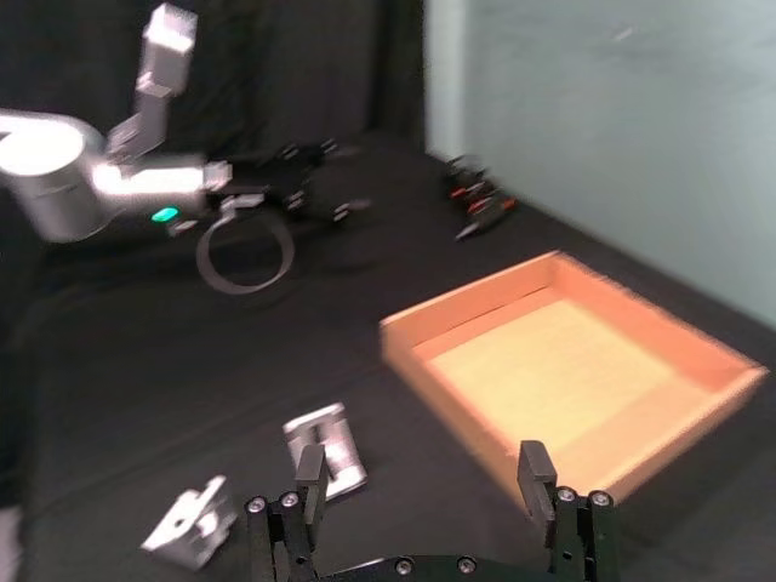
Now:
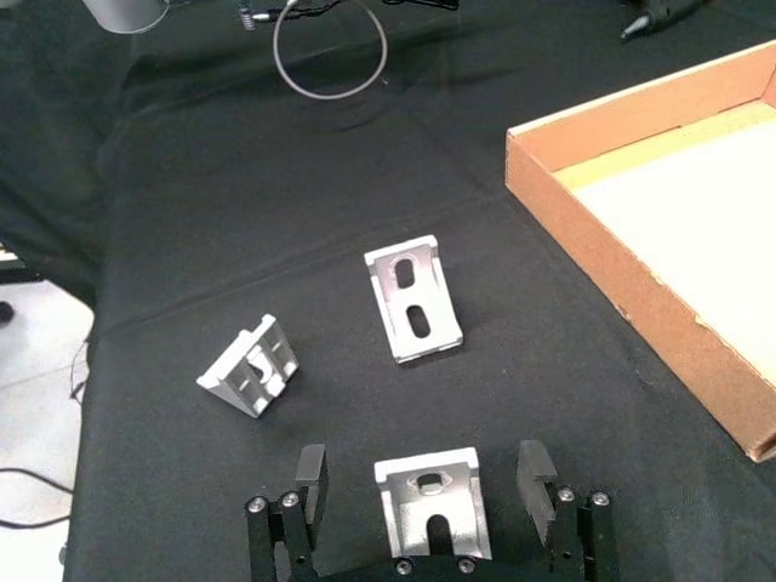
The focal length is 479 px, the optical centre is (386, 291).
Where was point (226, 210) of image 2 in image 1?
[155, 385]
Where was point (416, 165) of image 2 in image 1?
[316, 341]
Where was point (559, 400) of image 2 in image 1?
[434, 520]
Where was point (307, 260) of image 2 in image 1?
[232, 425]
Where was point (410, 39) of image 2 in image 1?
[303, 233]
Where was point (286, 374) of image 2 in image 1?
[225, 526]
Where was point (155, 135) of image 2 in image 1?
[79, 315]
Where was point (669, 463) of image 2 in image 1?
[509, 555]
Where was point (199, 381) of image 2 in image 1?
[145, 544]
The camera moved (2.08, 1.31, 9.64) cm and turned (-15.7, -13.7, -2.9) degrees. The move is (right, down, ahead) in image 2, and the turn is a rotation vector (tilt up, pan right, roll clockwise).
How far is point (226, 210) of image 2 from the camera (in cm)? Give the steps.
In image 1: (155, 385)
Lens distortion: small
Corrected for the turn = (155, 385) rotated by (15.7, 13.7, 2.9) degrees = (285, 242)
Disparity in x = 285 - 226 = 59 px
Pixels from centre = 285 - 386 = -101 px
Depth = (focal length * move right - pixels from centre * move ahead) / disparity = (479 * 2.08 - (-101) * 9.64) / 59 = (996.32 - (-973.64)) / 59 = 1969.96 / 59 = 33.4 cm
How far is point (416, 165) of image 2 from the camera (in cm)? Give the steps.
In image 1: (316, 341)
Lens distortion: small
Corrected for the turn = (316, 341) rotated by (15.7, 13.7, 2.9) degrees = (433, 208)
Disparity in y = 208 - 165 = 43 px
Pixels from centre = 208 - 291 = -83 px
Depth = (focal length * move down - pixels from centre * move ahead) / disparity = (479 * 1.31 - (-83) * 9.64) / 43 = (627.49 - (-800.12)) / 43 = 1427.61 / 43 = 33.2 cm
